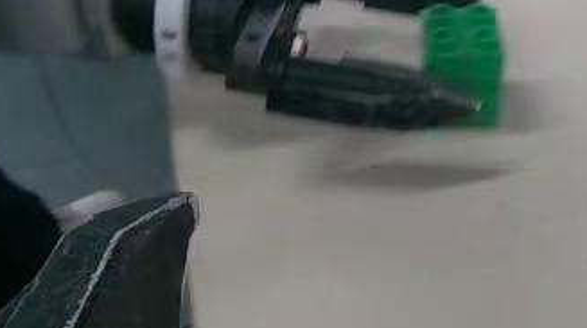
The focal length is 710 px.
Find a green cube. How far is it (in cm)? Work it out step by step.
Location: (462, 60)
Edges: (424, 68), (503, 63)
Size in the image = √((503 − 424)² + (68 − 63)²) = 79 px
Real size ≈ 2.9 cm
Distance = focal length × real size / size in the image = 710 × 2.9 / 79 = 26.1 cm
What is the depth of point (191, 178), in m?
0.278
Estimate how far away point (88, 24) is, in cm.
28.7
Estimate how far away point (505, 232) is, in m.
0.252
